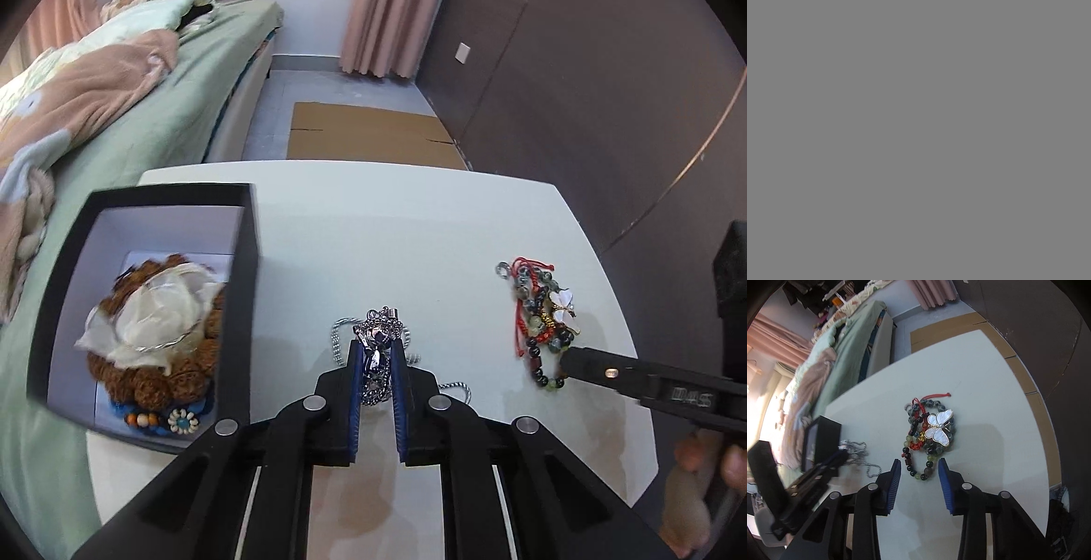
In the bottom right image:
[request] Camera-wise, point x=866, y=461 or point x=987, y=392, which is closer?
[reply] point x=987, y=392
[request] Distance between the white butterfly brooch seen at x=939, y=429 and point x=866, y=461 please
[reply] 13.0cm
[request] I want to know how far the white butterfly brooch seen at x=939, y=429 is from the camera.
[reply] 14.4cm
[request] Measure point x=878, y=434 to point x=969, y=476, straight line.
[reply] 14.5cm
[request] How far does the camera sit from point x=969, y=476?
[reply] 12.4cm
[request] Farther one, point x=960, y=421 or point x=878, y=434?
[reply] point x=878, y=434
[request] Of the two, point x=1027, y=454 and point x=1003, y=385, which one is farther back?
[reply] point x=1003, y=385
